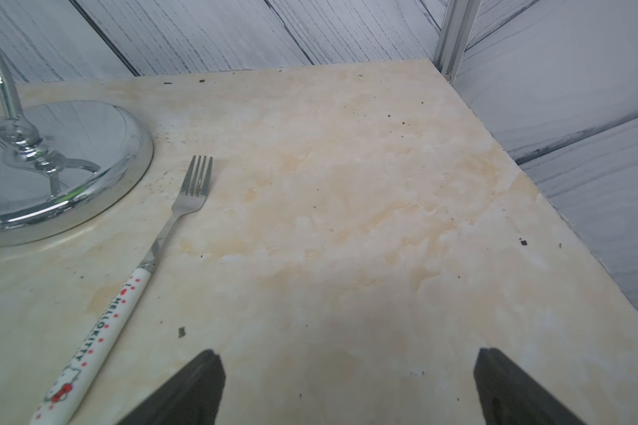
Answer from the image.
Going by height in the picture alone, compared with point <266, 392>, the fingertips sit higher.
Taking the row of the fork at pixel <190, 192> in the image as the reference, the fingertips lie below it.
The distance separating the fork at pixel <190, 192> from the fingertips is 18.5 cm.
